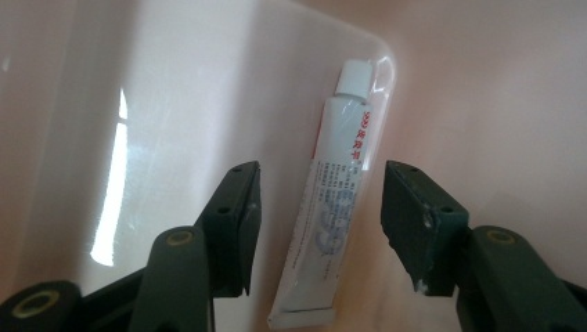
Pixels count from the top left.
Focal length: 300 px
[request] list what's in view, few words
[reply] white tube with printed text, white plastic bin, dark gripper fingers
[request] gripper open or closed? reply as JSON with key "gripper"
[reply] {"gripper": "open"}
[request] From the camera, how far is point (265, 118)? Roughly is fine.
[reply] 6 inches
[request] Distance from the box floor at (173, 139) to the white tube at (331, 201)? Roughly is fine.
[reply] 3 inches
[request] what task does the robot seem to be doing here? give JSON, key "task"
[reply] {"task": "picking up a white tube from a plastic bin"}
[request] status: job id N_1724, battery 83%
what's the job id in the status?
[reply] N_1724
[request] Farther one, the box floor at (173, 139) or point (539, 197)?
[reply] the box floor at (173, 139)
